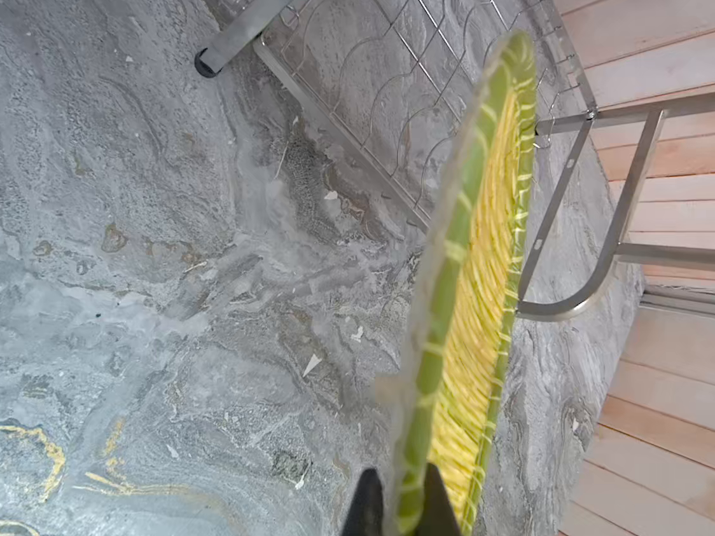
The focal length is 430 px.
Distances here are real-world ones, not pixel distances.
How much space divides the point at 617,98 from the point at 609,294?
0.299 metres

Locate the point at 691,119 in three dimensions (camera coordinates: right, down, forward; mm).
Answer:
(449, -187, 524)

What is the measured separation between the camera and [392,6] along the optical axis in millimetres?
371

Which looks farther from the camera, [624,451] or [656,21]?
[624,451]

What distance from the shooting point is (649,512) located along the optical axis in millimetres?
643

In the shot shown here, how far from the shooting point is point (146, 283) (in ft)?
0.945

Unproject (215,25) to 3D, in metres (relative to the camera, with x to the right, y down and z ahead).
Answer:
(-0.094, -0.154, 0.292)

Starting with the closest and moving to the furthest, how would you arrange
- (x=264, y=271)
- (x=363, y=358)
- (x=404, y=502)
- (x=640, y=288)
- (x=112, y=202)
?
(x=404, y=502) → (x=112, y=202) → (x=264, y=271) → (x=363, y=358) → (x=640, y=288)

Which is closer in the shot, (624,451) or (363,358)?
(363,358)

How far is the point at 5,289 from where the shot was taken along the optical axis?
0.250 metres

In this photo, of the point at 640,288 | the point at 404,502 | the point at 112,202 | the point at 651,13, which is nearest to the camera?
the point at 404,502

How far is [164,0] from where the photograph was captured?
0.899 ft

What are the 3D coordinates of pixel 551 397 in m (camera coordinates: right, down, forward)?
(0.280, 0.174, 0.599)

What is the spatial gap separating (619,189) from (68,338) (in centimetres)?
74.8

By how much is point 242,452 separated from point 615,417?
696mm

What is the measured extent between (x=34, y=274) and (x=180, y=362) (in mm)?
95

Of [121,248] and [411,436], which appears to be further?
[121,248]

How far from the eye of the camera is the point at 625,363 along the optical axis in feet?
2.554

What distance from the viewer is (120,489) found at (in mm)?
293

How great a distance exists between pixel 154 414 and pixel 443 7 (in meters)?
0.408

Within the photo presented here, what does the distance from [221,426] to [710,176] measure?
0.696 m

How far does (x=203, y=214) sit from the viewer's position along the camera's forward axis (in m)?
0.302

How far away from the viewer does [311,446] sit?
0.371 meters
